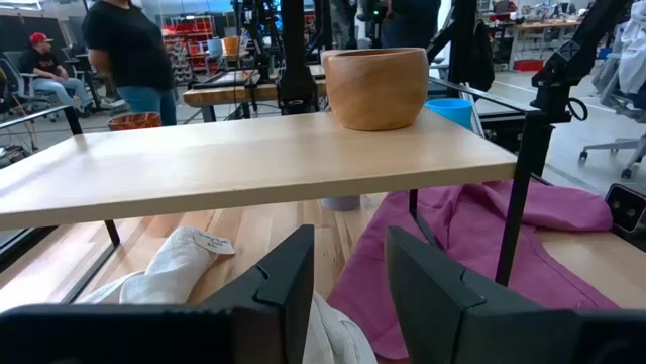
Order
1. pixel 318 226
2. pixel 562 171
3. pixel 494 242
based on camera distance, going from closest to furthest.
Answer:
pixel 494 242, pixel 318 226, pixel 562 171

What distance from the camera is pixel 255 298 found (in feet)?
0.199

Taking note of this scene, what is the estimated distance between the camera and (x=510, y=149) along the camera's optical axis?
787 mm

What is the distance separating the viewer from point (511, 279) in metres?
0.318

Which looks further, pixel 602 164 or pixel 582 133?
pixel 582 133

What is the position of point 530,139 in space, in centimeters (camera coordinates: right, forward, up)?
(13.3, 21.0, 3.0)

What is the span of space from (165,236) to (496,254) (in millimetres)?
407

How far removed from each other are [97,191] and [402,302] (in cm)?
21.9

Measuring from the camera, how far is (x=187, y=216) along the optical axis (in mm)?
472

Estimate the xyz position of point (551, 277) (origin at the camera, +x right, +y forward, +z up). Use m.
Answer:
(0.222, 0.316, -0.090)

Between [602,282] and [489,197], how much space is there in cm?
15.8

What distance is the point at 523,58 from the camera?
4.139 meters

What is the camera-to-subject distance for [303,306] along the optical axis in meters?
0.080

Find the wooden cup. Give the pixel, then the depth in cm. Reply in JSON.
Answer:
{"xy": [375, 87], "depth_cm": 27.0}

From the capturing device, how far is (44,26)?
135.12 inches

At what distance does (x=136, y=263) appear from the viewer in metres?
0.386

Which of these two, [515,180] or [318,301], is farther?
[318,301]

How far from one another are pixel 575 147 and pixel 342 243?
10.420 ft
